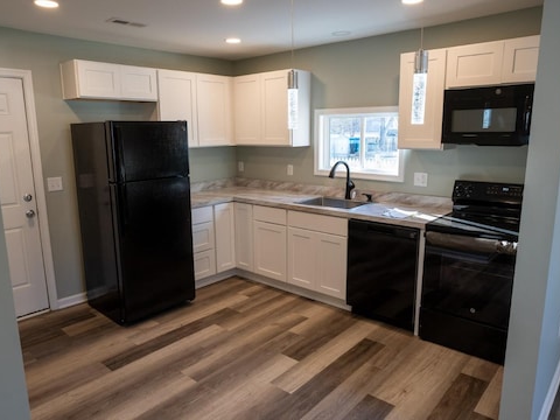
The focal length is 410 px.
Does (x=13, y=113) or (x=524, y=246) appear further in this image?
(x=13, y=113)

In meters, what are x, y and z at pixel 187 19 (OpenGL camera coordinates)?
(-0.69, 1.42, -3.06)

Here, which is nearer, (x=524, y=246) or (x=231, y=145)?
(x=524, y=246)

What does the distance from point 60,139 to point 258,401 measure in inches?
110

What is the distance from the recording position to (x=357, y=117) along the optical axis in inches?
161

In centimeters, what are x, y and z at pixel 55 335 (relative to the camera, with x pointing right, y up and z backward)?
(-180, -100, -329)

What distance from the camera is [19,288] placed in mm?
3556

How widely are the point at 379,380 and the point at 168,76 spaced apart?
3.25 m

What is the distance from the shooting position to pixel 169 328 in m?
3.40

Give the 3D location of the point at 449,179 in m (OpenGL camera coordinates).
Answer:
(1.43, 0.26, -3.52)

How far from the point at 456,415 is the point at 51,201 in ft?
11.5

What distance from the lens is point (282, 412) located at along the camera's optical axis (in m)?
2.37

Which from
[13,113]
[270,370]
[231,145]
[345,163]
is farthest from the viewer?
[231,145]

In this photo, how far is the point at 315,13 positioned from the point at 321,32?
24.5 inches

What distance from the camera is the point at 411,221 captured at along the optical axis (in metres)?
3.11

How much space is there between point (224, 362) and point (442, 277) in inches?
65.4

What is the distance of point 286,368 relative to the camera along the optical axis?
282cm

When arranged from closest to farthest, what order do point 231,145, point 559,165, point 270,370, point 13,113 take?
point 559,165 → point 270,370 → point 13,113 → point 231,145

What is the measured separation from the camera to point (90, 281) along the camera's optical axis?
3.83 metres

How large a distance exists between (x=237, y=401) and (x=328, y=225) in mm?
1659

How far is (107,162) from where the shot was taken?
3.24 metres

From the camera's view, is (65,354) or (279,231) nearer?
(65,354)

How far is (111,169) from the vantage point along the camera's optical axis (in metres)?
3.23
